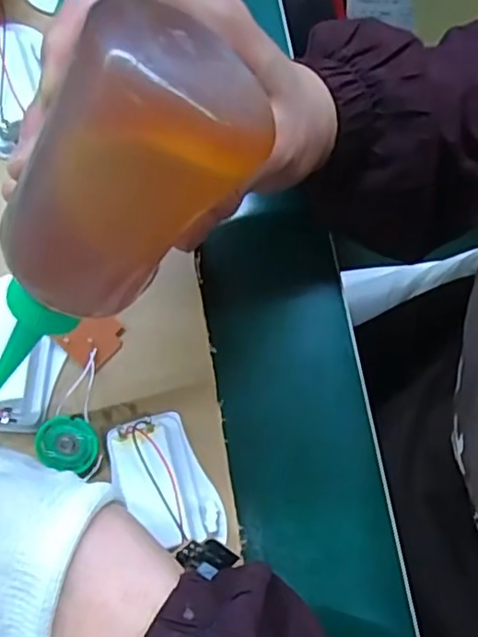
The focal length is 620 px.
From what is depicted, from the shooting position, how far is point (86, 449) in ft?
0.962

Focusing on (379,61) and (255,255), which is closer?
(379,61)

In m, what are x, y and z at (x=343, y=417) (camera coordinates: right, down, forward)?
(0.052, 0.050, 0.306)

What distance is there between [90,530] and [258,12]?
0.321 metres

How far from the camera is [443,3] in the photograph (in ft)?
3.003

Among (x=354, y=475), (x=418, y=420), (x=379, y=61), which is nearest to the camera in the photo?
(x=379, y=61)

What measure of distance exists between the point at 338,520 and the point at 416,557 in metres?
0.110

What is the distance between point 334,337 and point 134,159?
17.1 cm

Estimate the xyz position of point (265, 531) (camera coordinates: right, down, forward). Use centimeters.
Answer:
(1.3, 10.3, 29.0)

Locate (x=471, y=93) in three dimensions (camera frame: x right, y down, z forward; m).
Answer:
(0.110, -0.106, 0.297)

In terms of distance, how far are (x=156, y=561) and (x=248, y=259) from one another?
162 mm

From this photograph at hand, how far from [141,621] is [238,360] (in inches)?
5.50

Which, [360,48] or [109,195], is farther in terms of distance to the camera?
[360,48]

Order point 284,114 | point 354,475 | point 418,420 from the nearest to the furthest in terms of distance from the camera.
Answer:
point 284,114
point 354,475
point 418,420

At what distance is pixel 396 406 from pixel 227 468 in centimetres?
17.8

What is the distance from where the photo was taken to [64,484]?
22.9 cm

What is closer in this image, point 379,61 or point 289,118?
point 289,118

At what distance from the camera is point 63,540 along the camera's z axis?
20.7 cm

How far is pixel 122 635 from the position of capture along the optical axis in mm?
199

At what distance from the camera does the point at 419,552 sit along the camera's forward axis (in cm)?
37.2

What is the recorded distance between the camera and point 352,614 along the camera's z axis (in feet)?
0.922

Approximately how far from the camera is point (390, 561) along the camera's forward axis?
287 millimetres

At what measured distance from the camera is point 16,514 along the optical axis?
0.208 m
